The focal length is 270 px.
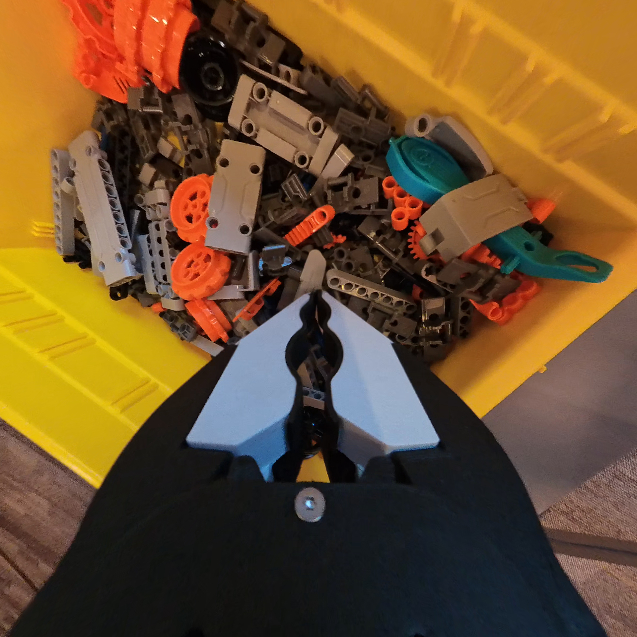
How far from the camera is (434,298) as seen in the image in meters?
0.137

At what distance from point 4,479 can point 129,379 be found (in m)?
2.569

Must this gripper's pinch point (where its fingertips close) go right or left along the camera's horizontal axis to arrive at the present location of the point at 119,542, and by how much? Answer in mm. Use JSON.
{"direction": "left", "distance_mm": 33}

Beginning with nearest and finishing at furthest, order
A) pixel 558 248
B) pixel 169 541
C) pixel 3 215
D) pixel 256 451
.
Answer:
pixel 169 541 < pixel 256 451 < pixel 558 248 < pixel 3 215

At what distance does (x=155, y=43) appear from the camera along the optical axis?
0.117 m

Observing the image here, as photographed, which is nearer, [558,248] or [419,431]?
[419,431]

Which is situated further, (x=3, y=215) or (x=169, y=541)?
(x=3, y=215)

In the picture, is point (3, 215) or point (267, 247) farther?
point (3, 215)

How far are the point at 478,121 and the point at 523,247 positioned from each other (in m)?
0.051

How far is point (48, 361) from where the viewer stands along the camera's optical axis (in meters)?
0.138

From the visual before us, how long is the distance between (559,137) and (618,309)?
0.117 meters

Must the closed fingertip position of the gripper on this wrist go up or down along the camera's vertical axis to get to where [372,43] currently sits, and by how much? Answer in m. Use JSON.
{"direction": "up", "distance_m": 0.085}

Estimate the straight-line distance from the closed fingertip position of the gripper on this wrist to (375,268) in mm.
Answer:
36

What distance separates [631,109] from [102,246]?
0.744ft

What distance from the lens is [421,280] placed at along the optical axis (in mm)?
142

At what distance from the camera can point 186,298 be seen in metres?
0.151

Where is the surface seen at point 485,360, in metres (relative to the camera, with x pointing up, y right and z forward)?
(-0.019, 0.077, 0.124)

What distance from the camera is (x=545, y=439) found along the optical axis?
171 millimetres

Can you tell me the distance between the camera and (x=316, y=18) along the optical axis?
0.103 metres

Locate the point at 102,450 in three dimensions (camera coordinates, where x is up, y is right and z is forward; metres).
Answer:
(-0.061, -0.100, 0.123)

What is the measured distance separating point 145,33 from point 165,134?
52 millimetres

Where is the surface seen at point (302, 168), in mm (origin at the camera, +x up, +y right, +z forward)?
(78, -8, 139)

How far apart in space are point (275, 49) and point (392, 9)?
69 mm

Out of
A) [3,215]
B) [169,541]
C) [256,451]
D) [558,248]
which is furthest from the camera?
[3,215]

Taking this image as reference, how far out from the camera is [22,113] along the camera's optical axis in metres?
0.143

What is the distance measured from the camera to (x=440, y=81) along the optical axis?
0.094 m

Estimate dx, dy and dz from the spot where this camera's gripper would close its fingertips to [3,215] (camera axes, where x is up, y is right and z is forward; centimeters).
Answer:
(4.8, -19.1, 1.0)
